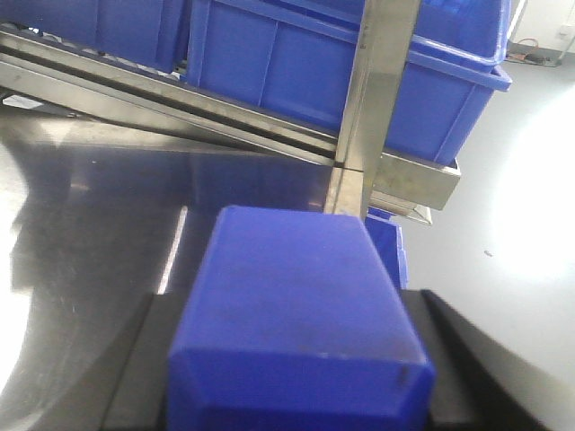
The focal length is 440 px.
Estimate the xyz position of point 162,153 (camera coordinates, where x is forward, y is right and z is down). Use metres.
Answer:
(0.620, -0.175, -0.063)

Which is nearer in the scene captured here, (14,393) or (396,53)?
(14,393)

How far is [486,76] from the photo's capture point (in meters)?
0.610

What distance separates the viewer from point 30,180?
52.7 cm

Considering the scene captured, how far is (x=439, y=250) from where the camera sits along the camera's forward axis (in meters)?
1.700

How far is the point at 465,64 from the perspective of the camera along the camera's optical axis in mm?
613

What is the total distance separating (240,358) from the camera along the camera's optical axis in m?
0.068

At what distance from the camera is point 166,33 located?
2.373 ft

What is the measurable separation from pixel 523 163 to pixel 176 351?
2.642m

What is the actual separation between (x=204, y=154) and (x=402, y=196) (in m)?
0.317

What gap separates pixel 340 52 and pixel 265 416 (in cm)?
62.2

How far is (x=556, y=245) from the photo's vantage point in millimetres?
1800

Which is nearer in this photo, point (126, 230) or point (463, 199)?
point (126, 230)

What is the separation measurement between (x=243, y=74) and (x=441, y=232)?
1.348 m

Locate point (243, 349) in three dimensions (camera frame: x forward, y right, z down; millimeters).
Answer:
(69, -7, 23)

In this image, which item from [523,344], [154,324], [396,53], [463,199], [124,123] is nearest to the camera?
[154,324]

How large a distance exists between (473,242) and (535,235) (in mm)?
300

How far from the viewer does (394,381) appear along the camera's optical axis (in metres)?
0.067

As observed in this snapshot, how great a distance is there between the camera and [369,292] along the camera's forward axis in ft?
0.279

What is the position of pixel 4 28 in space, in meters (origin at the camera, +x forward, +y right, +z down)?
(0.690, -0.439, -0.265)

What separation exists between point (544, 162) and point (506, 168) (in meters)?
0.269

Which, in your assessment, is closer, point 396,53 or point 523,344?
point 396,53

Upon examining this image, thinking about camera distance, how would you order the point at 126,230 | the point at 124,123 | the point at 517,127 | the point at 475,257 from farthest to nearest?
the point at 517,127 → the point at 475,257 → the point at 124,123 → the point at 126,230
